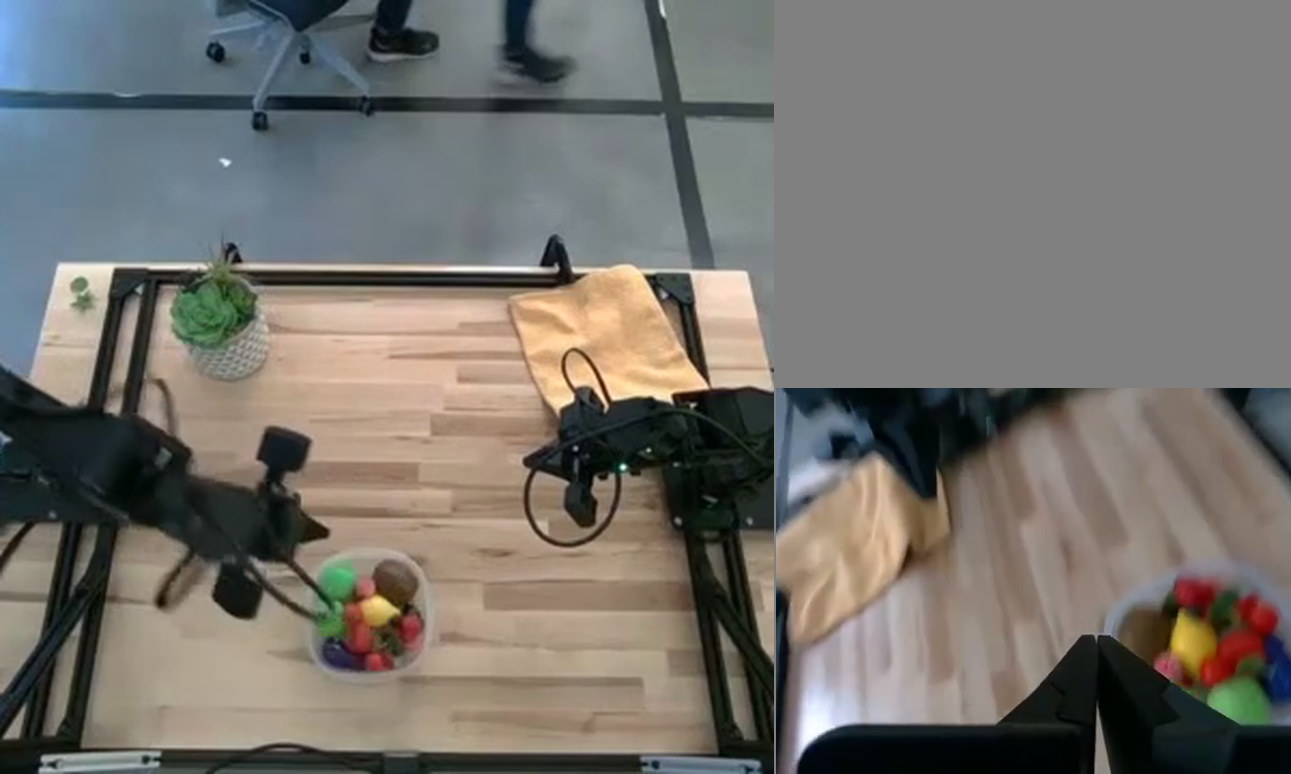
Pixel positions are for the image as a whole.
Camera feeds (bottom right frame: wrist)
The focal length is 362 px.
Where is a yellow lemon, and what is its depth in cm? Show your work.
Pixel: (1194, 638)
Endpoints: (1180, 662), (1203, 619)
Size in pixels = √((1203 - 1180)² + (662 - 619)²) = 49 px
Real size ≈ 4.6 cm
Depth = focal length × real size / size in pixels = 362 × 4.6 / 49 = 34.0 cm
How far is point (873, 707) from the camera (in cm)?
46.0
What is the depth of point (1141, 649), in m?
0.334
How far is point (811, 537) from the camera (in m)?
0.598
